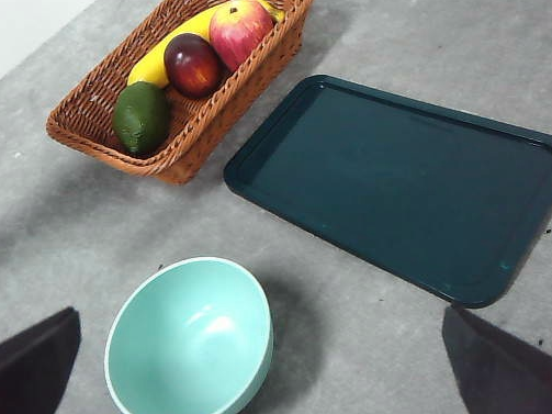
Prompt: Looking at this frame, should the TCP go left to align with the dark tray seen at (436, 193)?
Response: no

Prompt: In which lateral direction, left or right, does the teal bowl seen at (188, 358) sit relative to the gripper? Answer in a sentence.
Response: Measured against the claw, the teal bowl seen at (188, 358) lies left.

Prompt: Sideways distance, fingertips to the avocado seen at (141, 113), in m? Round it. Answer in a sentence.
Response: I need to move sideways to line up with the avocado seen at (141, 113), and the move is 0.12 m to the left.

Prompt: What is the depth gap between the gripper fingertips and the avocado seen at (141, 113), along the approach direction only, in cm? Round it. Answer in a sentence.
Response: The fingertips would draw level with the avocado seen at (141, 113) after a forward move of 40 cm.

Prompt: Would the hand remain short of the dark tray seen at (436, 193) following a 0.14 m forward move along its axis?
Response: yes

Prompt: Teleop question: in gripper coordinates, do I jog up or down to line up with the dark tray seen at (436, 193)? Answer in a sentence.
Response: To aim directly at the dark tray seen at (436, 193), the end effector must shift, in its own frame, down.

